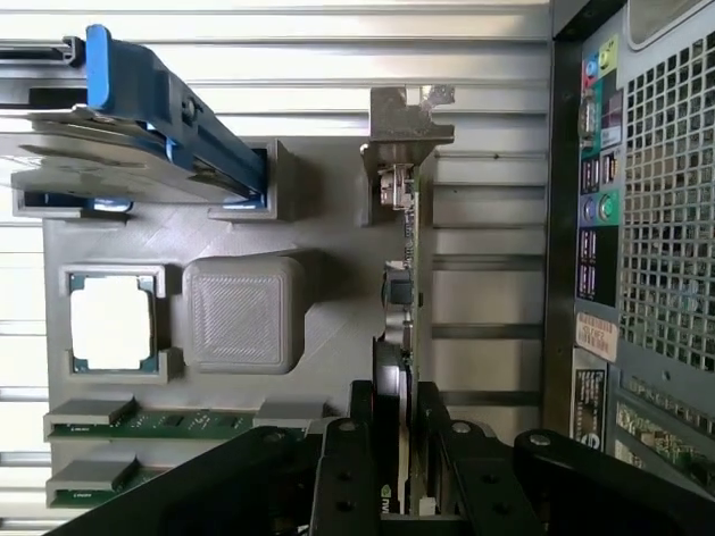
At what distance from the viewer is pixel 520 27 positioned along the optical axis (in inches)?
9.68

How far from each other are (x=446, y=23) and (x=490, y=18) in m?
0.025

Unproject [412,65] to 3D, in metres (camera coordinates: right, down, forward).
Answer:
(0.030, -0.113, 0.249)

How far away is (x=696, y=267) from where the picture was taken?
15.0 cm

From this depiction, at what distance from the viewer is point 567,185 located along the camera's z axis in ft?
0.759

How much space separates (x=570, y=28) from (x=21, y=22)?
298 mm

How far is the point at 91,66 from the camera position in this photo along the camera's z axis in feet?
0.279

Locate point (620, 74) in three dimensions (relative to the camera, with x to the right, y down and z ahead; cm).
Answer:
(11.5, -8.5, 19.5)

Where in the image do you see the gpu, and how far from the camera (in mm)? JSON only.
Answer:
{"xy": [401, 293], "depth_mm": 148}

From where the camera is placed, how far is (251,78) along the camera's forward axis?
251 mm

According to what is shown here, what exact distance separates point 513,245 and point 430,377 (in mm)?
89

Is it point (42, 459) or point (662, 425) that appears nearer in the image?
point (662, 425)

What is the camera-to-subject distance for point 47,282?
0.252 meters

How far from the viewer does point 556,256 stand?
234 mm

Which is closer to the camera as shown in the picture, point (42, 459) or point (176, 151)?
point (176, 151)

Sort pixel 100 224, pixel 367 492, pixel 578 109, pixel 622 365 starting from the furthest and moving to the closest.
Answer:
pixel 100 224
pixel 578 109
pixel 622 365
pixel 367 492

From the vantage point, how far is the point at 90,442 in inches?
8.98

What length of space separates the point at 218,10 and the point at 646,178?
23.3cm
